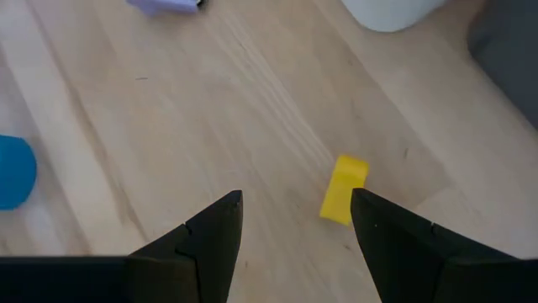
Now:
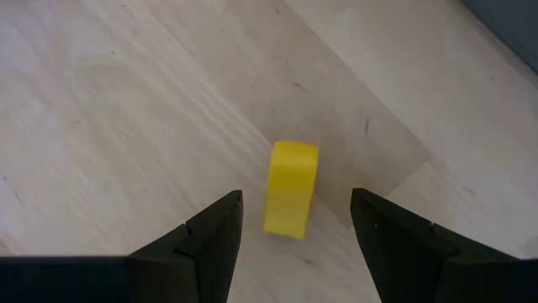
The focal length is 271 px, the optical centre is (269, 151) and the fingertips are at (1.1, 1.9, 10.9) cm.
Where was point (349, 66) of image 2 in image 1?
[399, 109]
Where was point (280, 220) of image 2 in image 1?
[333, 210]
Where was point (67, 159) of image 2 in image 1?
[181, 145]
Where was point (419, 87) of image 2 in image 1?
[450, 131]
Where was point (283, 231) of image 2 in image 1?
[334, 218]
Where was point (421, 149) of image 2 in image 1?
[445, 176]
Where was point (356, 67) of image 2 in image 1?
[404, 110]
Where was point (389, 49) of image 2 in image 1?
[431, 101]
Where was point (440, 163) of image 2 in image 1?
[459, 189]
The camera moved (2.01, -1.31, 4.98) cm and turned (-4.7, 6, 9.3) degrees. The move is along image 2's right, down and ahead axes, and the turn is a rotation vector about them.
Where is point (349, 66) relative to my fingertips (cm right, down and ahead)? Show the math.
Same point in image 1: (399, 109)
Lens distortion: small
With the camera's turn undone = (399, 109) rotated by (4.7, -6, -9.3) degrees = (358, 70)
Shift in x = 358 - 349 = 9 px, too small to triangulate
Depth by eye ~ 12.0 cm
Right of the camera = (x - centre x) * depth / focal length = (349 - 269) * 12.0 / 271 = 3.5 cm
Down from the camera = (y - centre y) * depth / focal length = (66 - 151) * 12.0 / 271 = -3.8 cm
Offset = (right, down, depth) - fingertips = (3.5, -3.8, 12.0) - (1.1, 1.9, 10.9) = (2.4, -5.7, 1.1) cm
Is that point where the fingertips would close? no
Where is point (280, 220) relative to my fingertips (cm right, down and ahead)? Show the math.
Same point in image 1: (333, 210)
Lens distortion: small
With the camera's turn undone = (333, 210) rotated by (4.7, -6, -9.3) degrees = (310, 178)
Shift in y = 178 - 220 = -42 px
Pixels from centre = 178 - 151 = 27 px
Depth = (focal length * move down - pixels from centre * move ahead) / shift = (271 * (-1.31) - 27 * 4.98) / (-42) = (-355.01 - 134.46) / (-42) = -489.47 / (-42) = 11.7 cm
Right of the camera = (x - centre x) * depth / focal length = (280 - 269) * 11.7 / 271 = 0.5 cm
Down from the camera = (y - centre y) * depth / focal length = (220 - 151) * 11.7 / 271 = 3.0 cm
Offset = (right, down, depth) - fingertips = (0.5, 3.0, 11.7) - (1.1, 1.9, 10.9) = (-0.6, 1.1, 0.8) cm
Is that point where the fingertips would close? maybe
